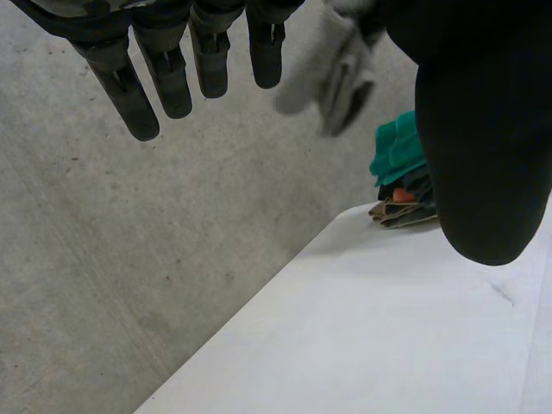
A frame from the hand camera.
The spot at (x=320, y=213) is how far from the camera?
=> Roughly 0.971 m
How far is the spot at (x=11, y=332) to the spot at (x=55, y=310)?
=> Roughly 0.059 m
Which of the spot at (x=242, y=304) and the spot at (x=55, y=310) is at the greater distance from the camera?
=> The spot at (x=242, y=304)
